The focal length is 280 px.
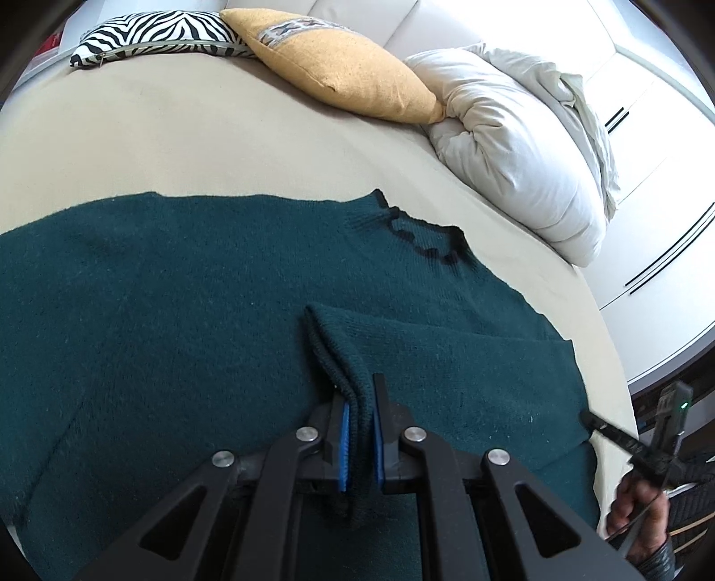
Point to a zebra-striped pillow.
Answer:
(157, 38)

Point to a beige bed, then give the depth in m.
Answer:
[188,133], 0.151 m

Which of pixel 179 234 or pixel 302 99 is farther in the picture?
pixel 302 99

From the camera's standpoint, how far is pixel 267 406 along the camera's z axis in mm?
96

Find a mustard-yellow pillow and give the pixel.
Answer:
[339, 72]

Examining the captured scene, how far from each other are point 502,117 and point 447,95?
0.620 feet

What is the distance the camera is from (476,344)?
182 mm

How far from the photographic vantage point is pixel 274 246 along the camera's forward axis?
0.438ft

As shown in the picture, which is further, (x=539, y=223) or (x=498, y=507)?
(x=539, y=223)

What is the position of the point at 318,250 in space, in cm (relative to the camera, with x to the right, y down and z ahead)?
(-2.1, -3.2, 14.9)

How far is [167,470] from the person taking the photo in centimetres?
6.5

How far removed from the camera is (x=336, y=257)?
0.154 meters

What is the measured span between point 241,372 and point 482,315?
0.616 ft

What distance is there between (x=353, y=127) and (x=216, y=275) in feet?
1.001

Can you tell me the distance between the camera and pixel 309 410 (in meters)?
0.104

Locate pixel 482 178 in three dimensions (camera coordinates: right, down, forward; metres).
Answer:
(0.217, -0.222, 0.399)

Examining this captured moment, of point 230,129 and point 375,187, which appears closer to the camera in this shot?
point 230,129

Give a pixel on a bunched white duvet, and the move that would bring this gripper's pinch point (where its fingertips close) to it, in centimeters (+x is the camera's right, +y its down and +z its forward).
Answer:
(514, 147), offset (24.8, -28.7, 19.2)

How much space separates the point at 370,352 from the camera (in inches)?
5.03

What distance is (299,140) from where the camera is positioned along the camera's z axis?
21.8 centimetres

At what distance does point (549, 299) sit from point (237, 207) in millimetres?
437
